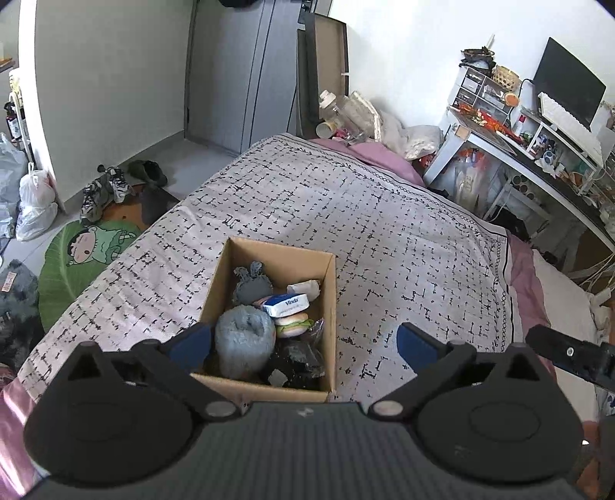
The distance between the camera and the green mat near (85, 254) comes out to 91.4 centimeters.
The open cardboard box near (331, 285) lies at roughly 37.9 centimeters from the camera.
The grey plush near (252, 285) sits 40.4 centimeters from the camera.
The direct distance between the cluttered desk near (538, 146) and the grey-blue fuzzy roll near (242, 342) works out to 114.2 centimeters.
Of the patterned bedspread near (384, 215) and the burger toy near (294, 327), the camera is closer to the burger toy.
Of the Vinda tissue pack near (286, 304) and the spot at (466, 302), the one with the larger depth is the spot at (466, 302).
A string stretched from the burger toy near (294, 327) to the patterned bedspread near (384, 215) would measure 40.1 centimeters.
